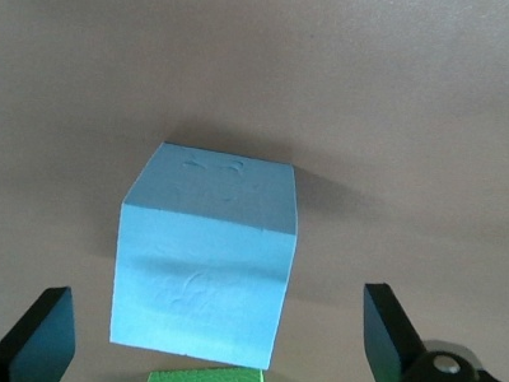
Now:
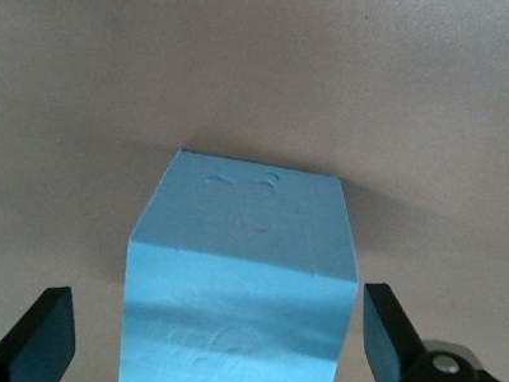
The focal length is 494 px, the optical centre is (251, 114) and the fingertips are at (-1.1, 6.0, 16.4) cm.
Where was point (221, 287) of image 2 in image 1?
[193, 241]
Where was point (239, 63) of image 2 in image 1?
[211, 71]
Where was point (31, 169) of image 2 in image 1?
[38, 158]
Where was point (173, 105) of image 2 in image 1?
[157, 104]
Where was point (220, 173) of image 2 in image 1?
[195, 160]
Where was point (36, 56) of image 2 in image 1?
[44, 64]
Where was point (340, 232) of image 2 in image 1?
[287, 202]
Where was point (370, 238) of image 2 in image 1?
[319, 216]
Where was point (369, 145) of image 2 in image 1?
[316, 139]
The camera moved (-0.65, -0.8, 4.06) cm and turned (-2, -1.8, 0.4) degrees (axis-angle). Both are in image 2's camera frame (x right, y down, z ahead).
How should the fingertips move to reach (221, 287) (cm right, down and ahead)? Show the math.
In image 1: (193, 241)
Lens distortion: small
Without the rotation = (193, 241) rotated by (2, 1.8, -0.4) degrees = (210, 223)
Shift in y = 223 − 287 = -64 px
Pixels from centre = 223 − 114 = 109 px
Depth = (focal length × move down − pixels from centre × move ahead) ÷ shift = (494 × (-0.8) − 109 × 4.06) ÷ (-64) = (-395.2 − 442.54) ÷ (-64) = -837.74 ÷ (-64) = 13.1 cm
Right of the camera = (x − centre x) × depth ÷ focal length = (221 − 251) × 13.1 ÷ 494 = -0.8 cm
Down from the camera = (y − centre y) × depth ÷ focal length = (287 − 114) × 13.1 ÷ 494 = 4.6 cm
Offset = (right, down, depth) − fingertips = (-0.8, 4.6, 13.1) − (-1.1, 6.0, 16.4) = (0.3, -1.4, -3.3) cm
Between the fingers? maybe
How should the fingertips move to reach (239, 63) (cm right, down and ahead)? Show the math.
In image 1: (211, 71)
Lens distortion: small
Without the rotation = (211, 71) rotated by (2, 1.8, -0.4) degrees = (226, 54)
Shift in x = 226 − 239 = -13 px
Pixels from centre = 226 − 251 = -25 px
Depth = (focal length × move right − pixels from centre × move ahead) ÷ shift = (494 × (-0.65) − (-25) × 4.06) ÷ (-13) = (-321.1 − (-101.5)) ÷ (-13) = -219.6 ÷ (-13) = 16.9 cm
Right of the camera = (x − centre x) × depth ÷ focal length = (239 − 251) × 16.9 ÷ 494 = -0.4 cm
Down from the camera = (y − centre y) × depth ÷ focal length = (63 − 114) × 16.9 ÷ 494 = -1.7 cm
Offset = (right, down, depth) − fingertips = (-0.4, -1.7, 16.9) − (-1.1, 6.0, 16.4) = (0.7, -7.7, 0.5) cm
Between the fingers? no
